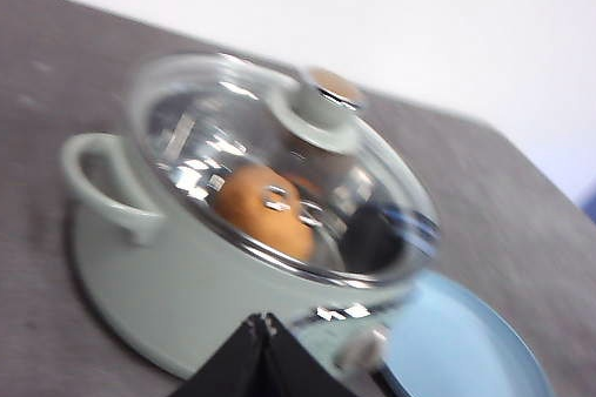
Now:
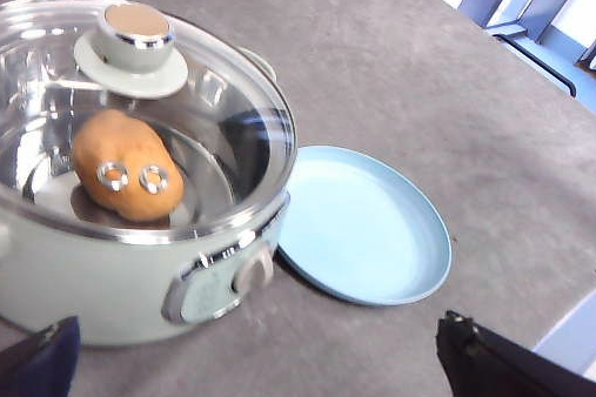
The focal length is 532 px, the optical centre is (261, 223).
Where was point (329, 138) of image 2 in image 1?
[439, 273]
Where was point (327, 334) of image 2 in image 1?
out of view
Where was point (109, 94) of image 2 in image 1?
[283, 138]
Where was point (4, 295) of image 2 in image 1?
[121, 286]
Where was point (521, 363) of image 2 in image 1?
on the gripper
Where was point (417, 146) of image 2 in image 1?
[527, 312]
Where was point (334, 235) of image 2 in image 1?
[431, 363]
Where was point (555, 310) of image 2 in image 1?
out of view
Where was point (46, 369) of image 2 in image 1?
on the gripper
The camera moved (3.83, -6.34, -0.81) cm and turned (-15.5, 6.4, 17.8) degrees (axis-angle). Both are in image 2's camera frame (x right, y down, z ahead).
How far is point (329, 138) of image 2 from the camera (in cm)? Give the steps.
Same point in image 1: (439, 273)
Lens distortion: small
Corrected for the turn = (439, 273) rotated by (15.5, -6.4, -17.8) degrees = (363, 83)
Parallax in y = 83 − 138 = -55 px
Pixels from centre = 83 − 223 = -140 px
Depth = (focal length × move down − pixels from centre × move ahead) ÷ parallax = (532 × (-6.34) − (-140) × (-0.81)) ÷ (-55) = (-3372.88 − 113.4) ÷ (-55) = -3486.28 ÷ (-55) = 63.4 cm
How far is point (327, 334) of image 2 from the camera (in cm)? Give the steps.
Same point in image 1: out of view, so can't triangulate
Depth by eye ≈ 45.3 cm
